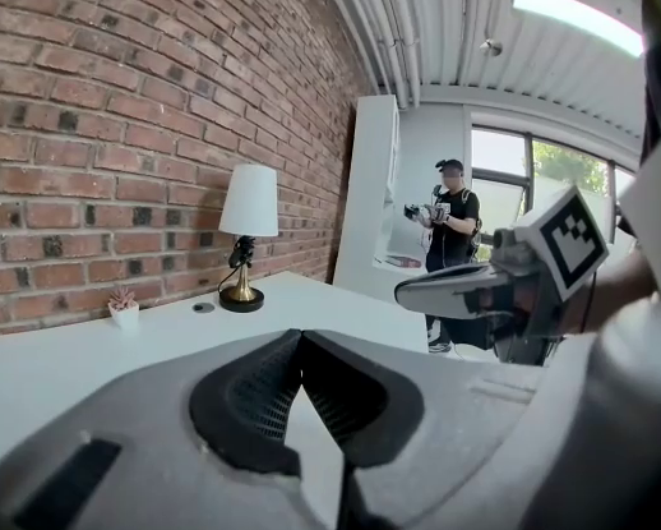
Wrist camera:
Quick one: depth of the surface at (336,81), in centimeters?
87.7 centimeters
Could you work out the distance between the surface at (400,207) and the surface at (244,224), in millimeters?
2323 millimeters
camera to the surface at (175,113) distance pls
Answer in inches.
10.7 inches
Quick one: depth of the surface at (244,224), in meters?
0.412 meters
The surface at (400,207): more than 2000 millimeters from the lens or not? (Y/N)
Y
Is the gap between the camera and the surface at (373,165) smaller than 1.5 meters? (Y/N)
Y
